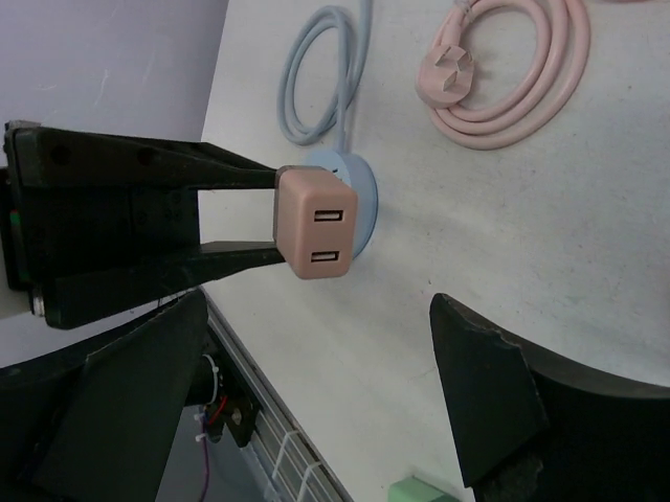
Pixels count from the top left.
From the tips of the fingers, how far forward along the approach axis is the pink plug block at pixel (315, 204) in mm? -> About 37 millimeters
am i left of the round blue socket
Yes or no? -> Yes
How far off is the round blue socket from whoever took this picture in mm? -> About 330 millimeters
